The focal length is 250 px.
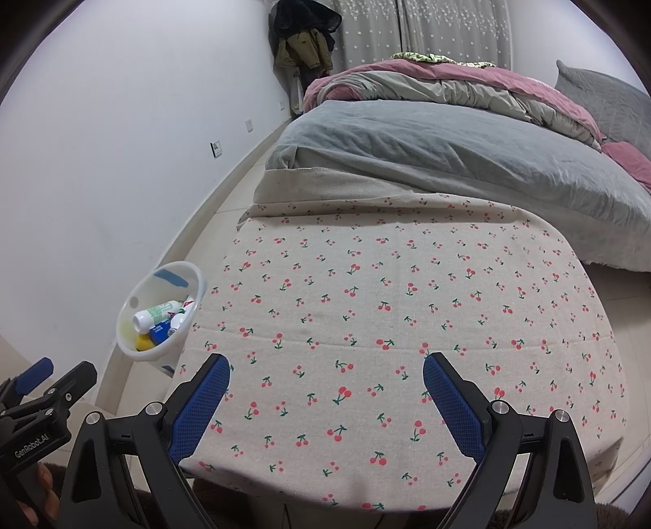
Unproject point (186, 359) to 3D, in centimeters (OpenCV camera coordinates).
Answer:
(-16.0, 8.3, 24.5)

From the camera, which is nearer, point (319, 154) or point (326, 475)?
point (326, 475)

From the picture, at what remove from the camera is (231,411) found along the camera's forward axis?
0.675 ft

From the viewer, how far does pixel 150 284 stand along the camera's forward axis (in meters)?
0.373

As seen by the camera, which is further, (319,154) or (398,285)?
(319,154)

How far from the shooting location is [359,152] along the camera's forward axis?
34.0cm

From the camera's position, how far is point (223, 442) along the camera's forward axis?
184 mm

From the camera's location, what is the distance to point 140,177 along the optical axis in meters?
0.628

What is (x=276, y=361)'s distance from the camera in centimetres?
23.8

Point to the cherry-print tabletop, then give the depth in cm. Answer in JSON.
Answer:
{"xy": [407, 293], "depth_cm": 27.1}

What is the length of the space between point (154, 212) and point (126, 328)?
60.3cm

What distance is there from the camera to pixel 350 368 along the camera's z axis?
0.739 feet

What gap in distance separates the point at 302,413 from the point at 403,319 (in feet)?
0.448

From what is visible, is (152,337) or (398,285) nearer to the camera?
(398,285)

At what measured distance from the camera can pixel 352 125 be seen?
347 millimetres

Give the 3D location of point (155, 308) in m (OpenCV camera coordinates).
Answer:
(-0.283, 0.037, 0.343)

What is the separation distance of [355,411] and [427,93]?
1.112 metres

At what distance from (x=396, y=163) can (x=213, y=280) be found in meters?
0.318
